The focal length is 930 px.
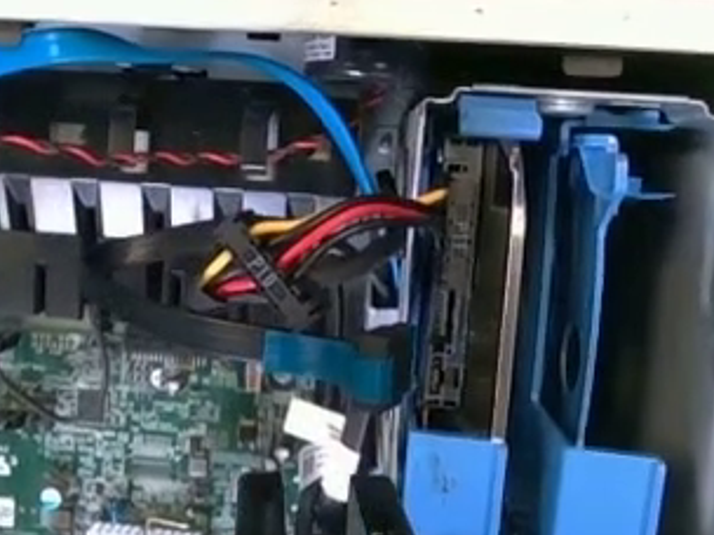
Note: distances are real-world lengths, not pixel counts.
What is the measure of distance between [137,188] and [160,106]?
2.4 centimetres

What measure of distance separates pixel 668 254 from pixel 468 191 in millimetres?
73

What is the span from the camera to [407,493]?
210mm

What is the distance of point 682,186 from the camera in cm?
23.6

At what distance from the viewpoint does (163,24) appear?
18.4cm

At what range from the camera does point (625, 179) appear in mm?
210

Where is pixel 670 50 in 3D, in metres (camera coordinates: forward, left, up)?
(0.185, -0.060, 0.042)

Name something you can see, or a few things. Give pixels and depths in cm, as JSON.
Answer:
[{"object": "disk", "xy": [494, 266], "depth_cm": 20.9}]

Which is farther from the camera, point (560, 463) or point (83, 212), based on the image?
point (83, 212)

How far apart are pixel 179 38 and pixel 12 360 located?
0.629 feet

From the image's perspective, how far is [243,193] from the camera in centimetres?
25.7

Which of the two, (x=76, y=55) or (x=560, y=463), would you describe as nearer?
(x=76, y=55)

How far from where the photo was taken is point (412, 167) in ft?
0.677

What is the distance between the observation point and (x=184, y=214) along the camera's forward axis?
0.261 meters

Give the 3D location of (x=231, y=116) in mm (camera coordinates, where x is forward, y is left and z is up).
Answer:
(251, 35, 42)

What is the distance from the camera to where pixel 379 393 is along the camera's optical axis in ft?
0.535

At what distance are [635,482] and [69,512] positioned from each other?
23.1cm

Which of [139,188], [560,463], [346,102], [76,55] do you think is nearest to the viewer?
[76,55]
